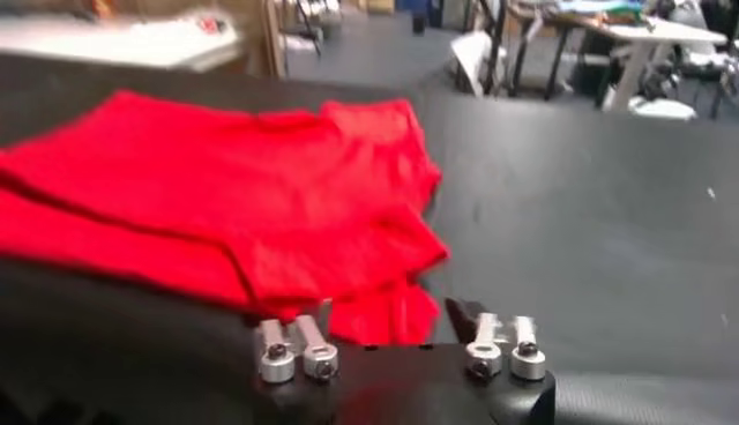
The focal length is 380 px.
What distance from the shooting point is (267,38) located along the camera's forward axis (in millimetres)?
1529
